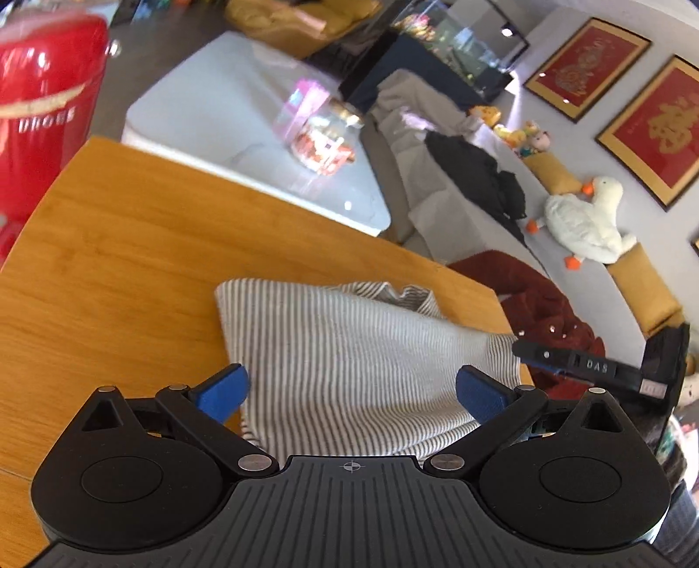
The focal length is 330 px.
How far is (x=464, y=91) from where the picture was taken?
6.782ft

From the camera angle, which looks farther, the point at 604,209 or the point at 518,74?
the point at 518,74

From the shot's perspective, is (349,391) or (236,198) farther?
(236,198)

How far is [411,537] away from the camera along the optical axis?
0.139ft

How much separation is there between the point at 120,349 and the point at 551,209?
5.642 ft

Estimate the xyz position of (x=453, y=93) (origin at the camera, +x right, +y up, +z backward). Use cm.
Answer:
(77.7, 147.7, -207.3)

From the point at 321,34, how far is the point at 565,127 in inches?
67.72

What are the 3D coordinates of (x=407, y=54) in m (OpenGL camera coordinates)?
(0.392, 1.616, -1.814)

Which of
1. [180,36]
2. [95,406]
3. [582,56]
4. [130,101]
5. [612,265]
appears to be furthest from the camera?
[180,36]

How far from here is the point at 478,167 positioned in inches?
50.96

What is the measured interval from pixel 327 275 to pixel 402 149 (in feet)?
4.80

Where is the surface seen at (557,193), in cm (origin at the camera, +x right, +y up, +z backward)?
(113.1, 52.2, -148.4)

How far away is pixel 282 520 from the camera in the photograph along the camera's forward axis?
44mm

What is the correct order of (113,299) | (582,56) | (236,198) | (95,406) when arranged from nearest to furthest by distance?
(95,406)
(113,299)
(236,198)
(582,56)

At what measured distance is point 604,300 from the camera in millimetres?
1131

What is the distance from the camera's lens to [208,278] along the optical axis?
204mm

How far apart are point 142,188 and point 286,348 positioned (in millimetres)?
171

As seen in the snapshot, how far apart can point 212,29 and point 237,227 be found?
3.48 metres

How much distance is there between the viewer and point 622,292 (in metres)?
1.11

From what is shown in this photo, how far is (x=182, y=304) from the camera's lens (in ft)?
0.59

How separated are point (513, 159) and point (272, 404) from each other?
209.5 cm

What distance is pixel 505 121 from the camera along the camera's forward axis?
207.8 cm

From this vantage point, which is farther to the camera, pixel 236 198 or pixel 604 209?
pixel 604 209
